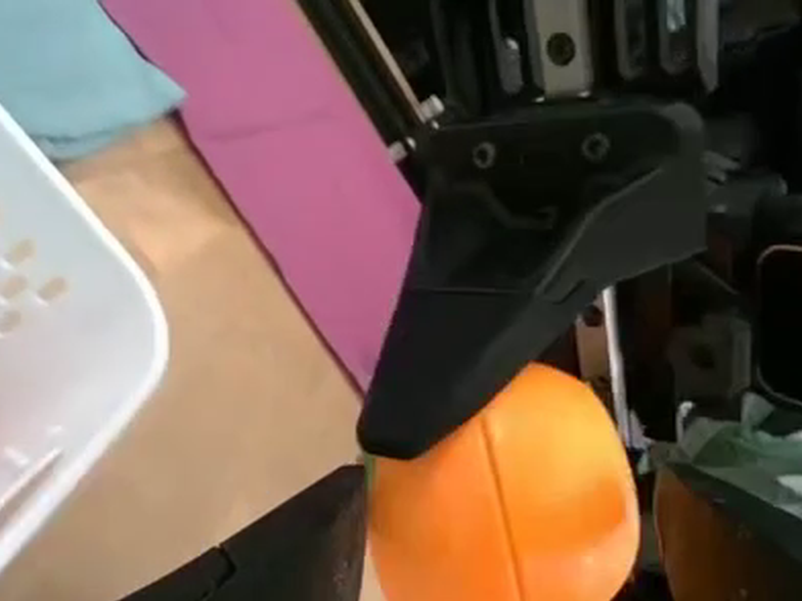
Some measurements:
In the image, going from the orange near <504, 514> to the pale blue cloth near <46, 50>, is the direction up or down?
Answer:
up
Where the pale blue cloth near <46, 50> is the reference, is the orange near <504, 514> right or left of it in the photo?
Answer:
right
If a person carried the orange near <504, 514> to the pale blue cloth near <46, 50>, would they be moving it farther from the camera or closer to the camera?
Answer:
farther
